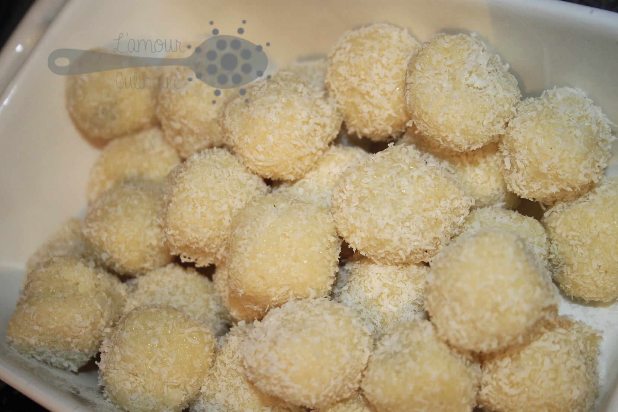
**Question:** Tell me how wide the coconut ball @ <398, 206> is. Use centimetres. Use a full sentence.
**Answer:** For the coconut ball @ <398, 206>, the width is 3.4 cm.

